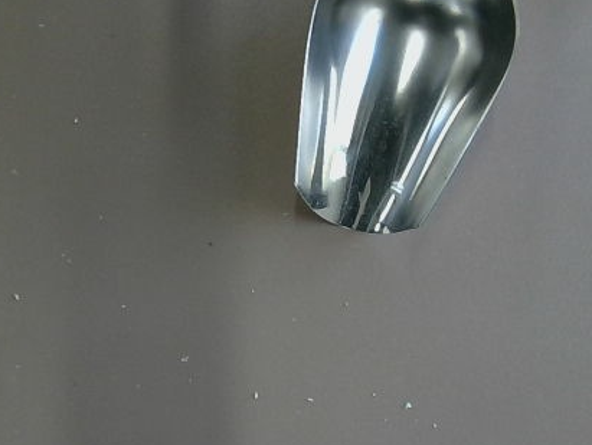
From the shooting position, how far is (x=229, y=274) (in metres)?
0.35

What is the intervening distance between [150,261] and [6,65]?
0.13 meters

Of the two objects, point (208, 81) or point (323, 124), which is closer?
point (323, 124)

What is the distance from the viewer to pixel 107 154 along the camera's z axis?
1.170 feet

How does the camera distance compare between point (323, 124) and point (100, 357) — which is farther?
point (100, 357)

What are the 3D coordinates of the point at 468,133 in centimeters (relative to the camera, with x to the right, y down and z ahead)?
(8.6, -4.4, 33.0)

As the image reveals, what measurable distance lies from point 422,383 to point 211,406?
0.11 m

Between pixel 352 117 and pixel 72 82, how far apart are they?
15.0cm

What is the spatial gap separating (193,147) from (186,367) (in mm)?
117

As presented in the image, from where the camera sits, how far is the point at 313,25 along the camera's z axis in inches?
12.56

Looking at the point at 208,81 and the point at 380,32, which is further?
the point at 208,81

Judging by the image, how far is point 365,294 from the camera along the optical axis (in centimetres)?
35.3

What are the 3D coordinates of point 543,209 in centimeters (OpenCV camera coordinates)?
(13.1, -0.7, 35.1)

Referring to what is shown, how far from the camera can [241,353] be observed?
1.161ft

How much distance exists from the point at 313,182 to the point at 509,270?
0.12 metres

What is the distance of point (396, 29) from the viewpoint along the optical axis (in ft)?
1.07

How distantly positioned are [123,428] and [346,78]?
21.7 centimetres

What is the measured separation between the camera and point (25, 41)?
0.36m

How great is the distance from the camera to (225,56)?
356mm

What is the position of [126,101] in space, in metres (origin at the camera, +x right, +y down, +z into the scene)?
(-0.090, -0.064, 0.356)

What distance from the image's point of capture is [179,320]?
35.5 cm
